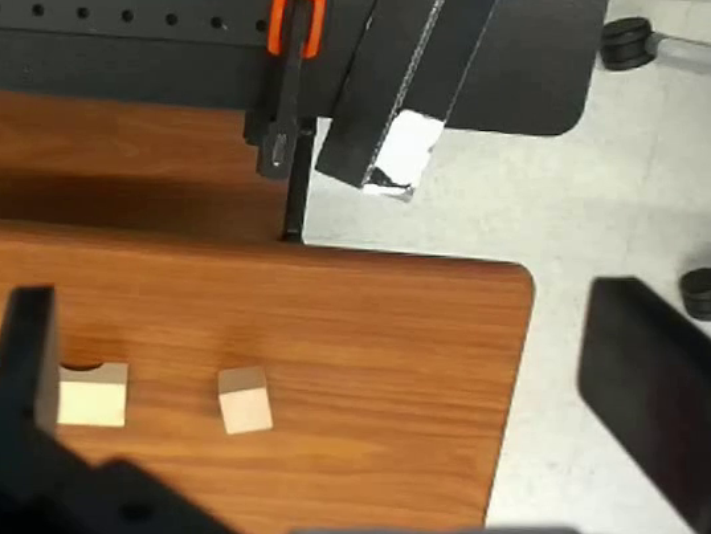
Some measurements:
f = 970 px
### Find a black pegboard bench and give the pixel. Don't guess: give missing if it isn't shown.
[133, 16]

### what depth is the point at [567, 429] at
Give it in inches.
60.1

### How far does the point at [534, 411] lie from the point of view of this shot (inches)?
59.4

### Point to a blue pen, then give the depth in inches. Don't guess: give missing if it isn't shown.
missing

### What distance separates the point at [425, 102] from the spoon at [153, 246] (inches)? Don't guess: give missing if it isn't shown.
missing

